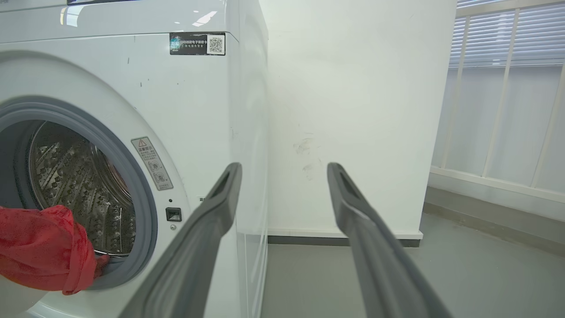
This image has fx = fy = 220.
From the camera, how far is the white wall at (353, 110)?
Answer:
around 88.7 cm
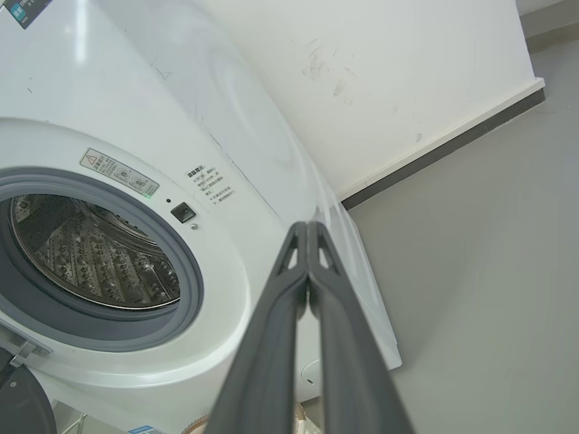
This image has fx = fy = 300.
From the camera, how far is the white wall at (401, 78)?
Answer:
around 85.1 cm
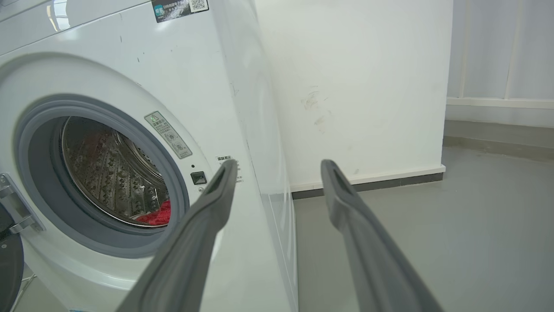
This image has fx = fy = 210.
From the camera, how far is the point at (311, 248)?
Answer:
around 79.0 cm
